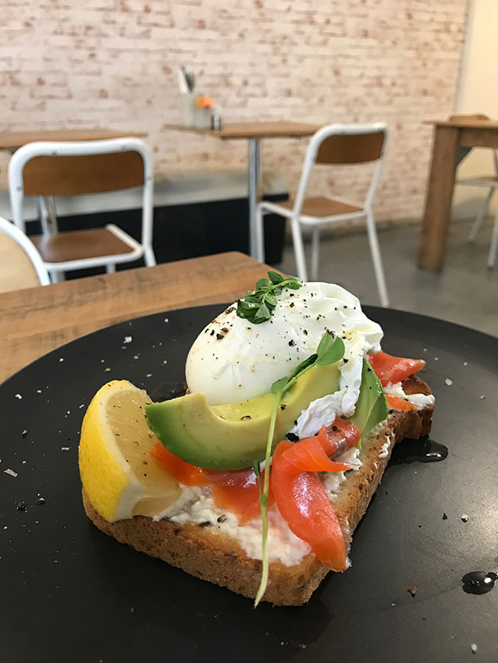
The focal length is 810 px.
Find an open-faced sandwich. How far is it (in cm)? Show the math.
Pixel: (257, 444)
Edges: (120, 540), (382, 353)
Size in the image = √((382 - 120)² + (540 - 353)²) = 322 px
Real size ≈ 12.4 cm
Distance = focal length × real size / size in the image = 810 × 12.4 / 322 = 31.2 cm
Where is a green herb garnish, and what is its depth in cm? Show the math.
Pixel: (281, 388)
Edges: (255, 605), (325, 334)
Size in the image = √((325 - 255)² + (605 - 334)²) = 280 px
Real size ≈ 11.4 cm
Distance = focal length × real size / size in the image = 810 × 11.4 / 280 = 33.0 cm
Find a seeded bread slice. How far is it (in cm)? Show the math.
Pixel: (232, 557)
Edges: (170, 563), (429, 429)
Size in the image = √((429 - 170)² + (563 - 429)²) = 292 px
Real size ≈ 10.6 cm
Distance = focal length × real size / size in the image = 810 × 10.6 / 292 = 29.4 cm
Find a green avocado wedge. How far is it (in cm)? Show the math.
Pixel: (234, 421)
Edges: (161, 441), (337, 388)
Size in the image = √((337 - 161)² + (441 - 388)²) = 184 px
Real size ≈ 6.9 cm
Distance = focal length × real size / size in the image = 810 × 6.9 / 184 = 30.4 cm
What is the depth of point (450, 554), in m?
0.287
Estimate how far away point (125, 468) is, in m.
0.291
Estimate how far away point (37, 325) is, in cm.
45.7
